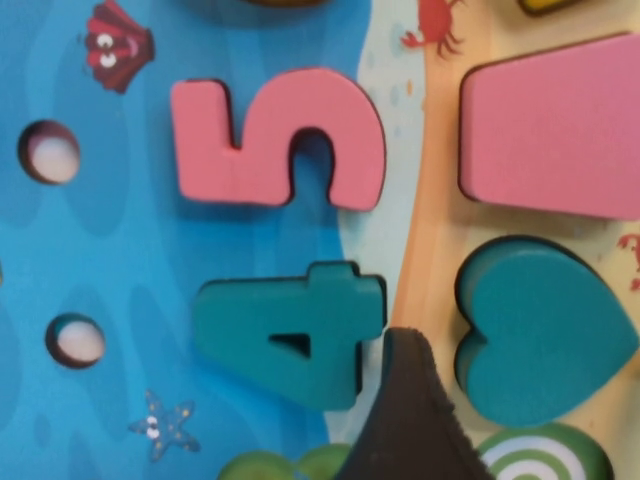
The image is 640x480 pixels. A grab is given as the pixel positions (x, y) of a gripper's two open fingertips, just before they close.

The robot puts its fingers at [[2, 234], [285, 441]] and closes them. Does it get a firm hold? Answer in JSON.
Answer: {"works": false, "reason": "slips"}

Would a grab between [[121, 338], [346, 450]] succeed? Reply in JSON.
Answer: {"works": false, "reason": "slips"}

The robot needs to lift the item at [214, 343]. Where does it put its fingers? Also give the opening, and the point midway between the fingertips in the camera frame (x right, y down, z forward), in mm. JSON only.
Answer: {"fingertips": [[189, 378], [402, 252]], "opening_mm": 53, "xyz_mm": [-6, 15, 127]}

